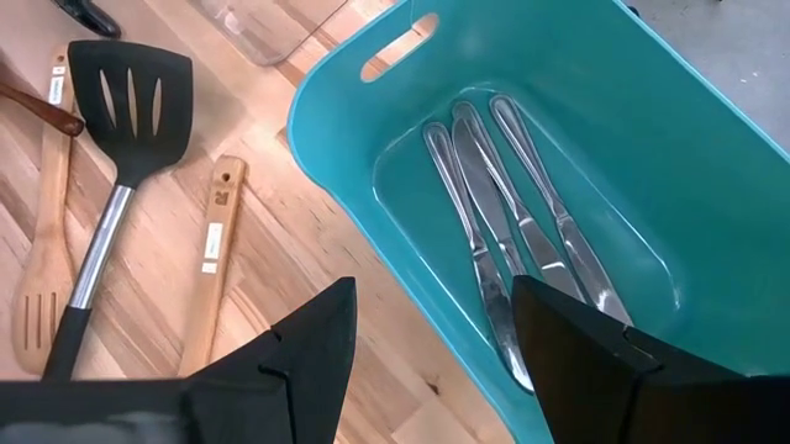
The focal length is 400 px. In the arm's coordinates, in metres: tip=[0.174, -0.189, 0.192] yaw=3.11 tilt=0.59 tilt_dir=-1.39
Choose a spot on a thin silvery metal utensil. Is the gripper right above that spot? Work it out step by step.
Thin silvery metal utensil: at (491, 289)
Spot straight below the gripper: (452, 304)
Error right in the image ≈ 0.031 m
Error up in the image ≈ 0.012 m
Image right, in the arm's axes = (cos(yaw), sin(yaw)) = (cos(3.11), sin(3.11)) = (-1.000, 0.032)
Image up, in the arm's axes = (-sin(yaw), cos(yaw)) = (-0.032, -1.000)
Move = error right * image right + error up * image up = 0.031 * (-1.000, 0.032) + 0.012 * (-0.032, -1.000) = (-0.031, -0.011) m
Target = tip + move = (0.174, -0.189) + (-0.031, -0.011) = (0.143, -0.200) m
Length of the move = sqrt((-0.031)^2 + (-0.011)^2) = 0.033 m
Lined up (within 0.02 m)? 0.033 >= 0.02, so no
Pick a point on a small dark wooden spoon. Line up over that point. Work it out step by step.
Small dark wooden spoon: at (69, 125)
Spot straight below the gripper: (452, 304)
Error right in the image ≈ -0.331 m
Error up in the image ≈ 0.153 m
Image right, in the arm's axes = (cos(yaw), sin(yaw)) = (cos(3.11), sin(3.11)) = (-1.000, 0.032)
Image up, in the arm's axes = (-sin(yaw), cos(yaw)) = (-0.032, -1.000)
Move = error right * image right + error up * image up = -0.331 * (-1.000, 0.032) + 0.153 * (-0.032, -1.000) = (0.326, -0.164) m
Target = tip + move = (0.174, -0.189) + (0.326, -0.164) = (0.500, -0.353) m
Length of the move = sqrt(0.326^2 + (-0.164)^2) = 0.365 m
Lined up to begin with (within 0.02 m)? 0.365 >= 0.02, so no
